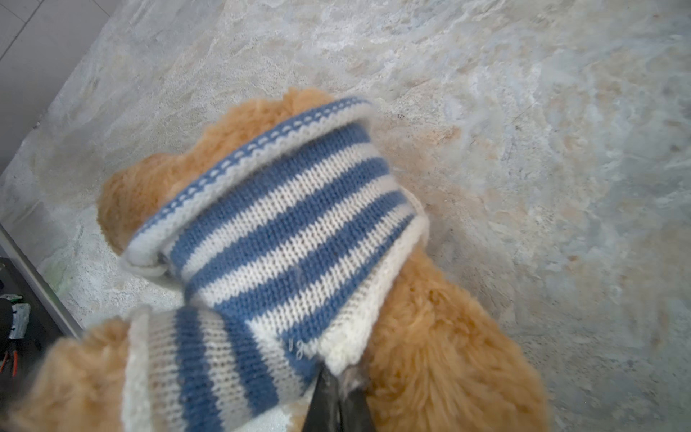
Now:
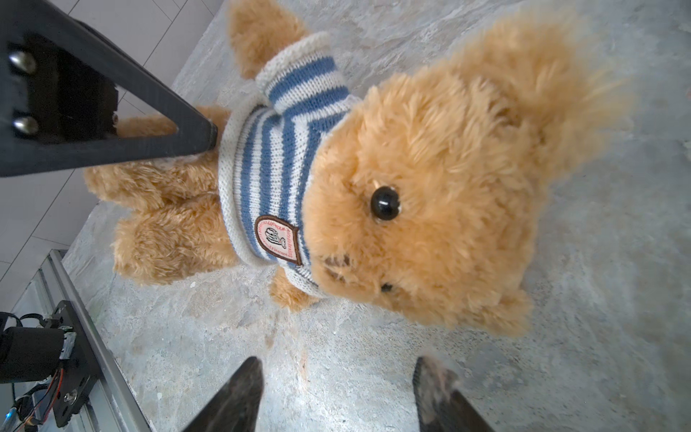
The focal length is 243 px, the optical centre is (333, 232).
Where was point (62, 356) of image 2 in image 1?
[13, 336]
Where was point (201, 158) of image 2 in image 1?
moved
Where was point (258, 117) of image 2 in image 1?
moved
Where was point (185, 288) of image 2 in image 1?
hidden
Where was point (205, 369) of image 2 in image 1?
hidden
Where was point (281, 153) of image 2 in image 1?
moved
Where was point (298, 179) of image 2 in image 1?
moved
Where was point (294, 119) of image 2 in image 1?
moved
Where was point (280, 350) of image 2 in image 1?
hidden
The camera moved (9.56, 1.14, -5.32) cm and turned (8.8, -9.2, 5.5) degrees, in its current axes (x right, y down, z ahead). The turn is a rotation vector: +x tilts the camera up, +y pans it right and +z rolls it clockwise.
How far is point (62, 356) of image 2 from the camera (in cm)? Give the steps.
Same point in image 1: (13, 336)
Lens distortion: small, but non-square pixels can throw off triangulation
Depth ≈ 33.7 cm
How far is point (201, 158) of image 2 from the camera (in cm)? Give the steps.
Same point in image 1: it moved, so can't triangulate
Depth ≈ 13.2 cm
